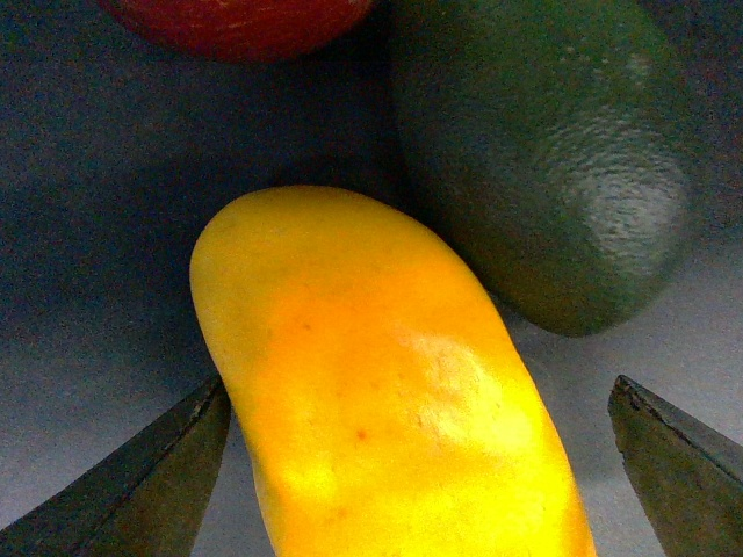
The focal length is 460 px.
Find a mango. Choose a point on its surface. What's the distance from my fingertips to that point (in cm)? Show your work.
Where the fingertips would meet: at (407, 387), depth ≈ 10.0 cm
Mango: at (383, 431), depth ≈ 7.5 cm
Ahead = object depth − fingertip depth = 7.5 − 10.0 = -2.5 cm
Right of the fingertips ≈ -0.6 cm
Down from the fingertips ≈ 0.1 cm
Total distance = √(ahead² + right² + down²) = √((-2.5)² + (-0.6)² + 0.1²) = 2.6 cm
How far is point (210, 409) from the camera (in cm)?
8.7
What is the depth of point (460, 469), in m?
0.075
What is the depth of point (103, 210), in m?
0.125
